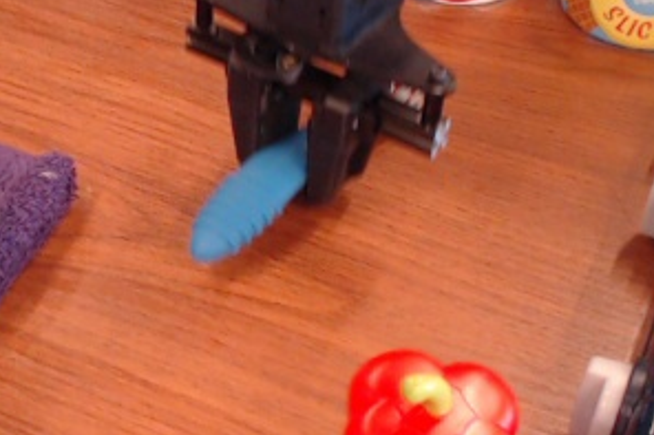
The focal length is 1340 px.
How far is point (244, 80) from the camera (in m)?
0.465
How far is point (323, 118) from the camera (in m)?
0.451
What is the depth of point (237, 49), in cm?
46.3
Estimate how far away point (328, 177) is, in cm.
46.9
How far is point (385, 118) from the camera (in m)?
0.447
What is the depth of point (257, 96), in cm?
46.6
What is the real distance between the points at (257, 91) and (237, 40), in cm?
2.1
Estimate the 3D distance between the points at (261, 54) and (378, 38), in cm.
4.1
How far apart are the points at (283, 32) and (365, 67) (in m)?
0.031
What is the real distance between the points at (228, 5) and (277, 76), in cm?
3.1
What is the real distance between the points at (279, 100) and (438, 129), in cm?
6.6
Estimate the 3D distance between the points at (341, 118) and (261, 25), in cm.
4.1
